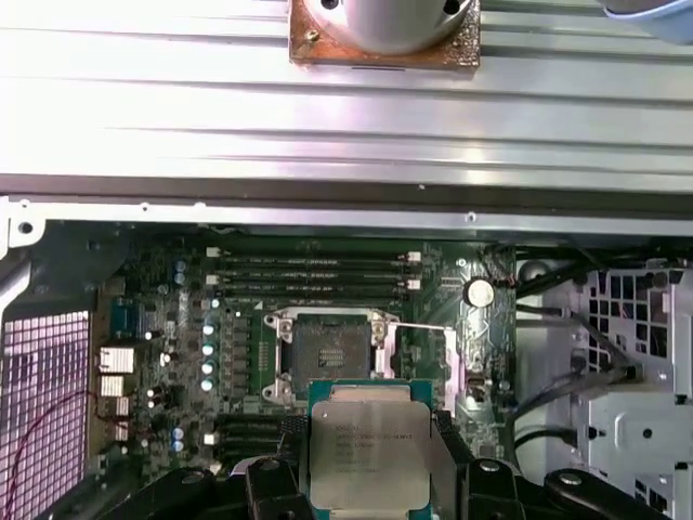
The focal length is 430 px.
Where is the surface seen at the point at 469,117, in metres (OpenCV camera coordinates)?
(0.106, -0.124, 0.363)

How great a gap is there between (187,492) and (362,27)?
32.7 cm

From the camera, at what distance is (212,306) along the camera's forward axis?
318mm

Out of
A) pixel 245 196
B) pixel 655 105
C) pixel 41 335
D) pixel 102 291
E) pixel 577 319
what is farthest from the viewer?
pixel 655 105

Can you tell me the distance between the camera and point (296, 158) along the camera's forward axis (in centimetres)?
35.7

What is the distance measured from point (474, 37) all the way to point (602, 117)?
0.131 metres

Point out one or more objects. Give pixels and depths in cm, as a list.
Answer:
- cpu (367, 447): 15.2 cm

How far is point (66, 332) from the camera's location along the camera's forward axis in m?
0.263

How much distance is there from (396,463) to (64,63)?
1.304 feet

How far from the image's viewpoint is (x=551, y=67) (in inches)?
14.43

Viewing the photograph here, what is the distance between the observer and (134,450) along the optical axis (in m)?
0.317

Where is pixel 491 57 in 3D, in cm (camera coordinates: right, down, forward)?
(12.6, -17.7, 36.5)

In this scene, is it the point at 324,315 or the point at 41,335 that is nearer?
the point at 41,335

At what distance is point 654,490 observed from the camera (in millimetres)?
270

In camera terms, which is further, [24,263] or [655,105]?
[655,105]

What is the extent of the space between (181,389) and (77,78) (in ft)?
0.878

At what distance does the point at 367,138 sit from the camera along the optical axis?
1.177 feet

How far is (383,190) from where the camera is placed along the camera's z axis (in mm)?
182
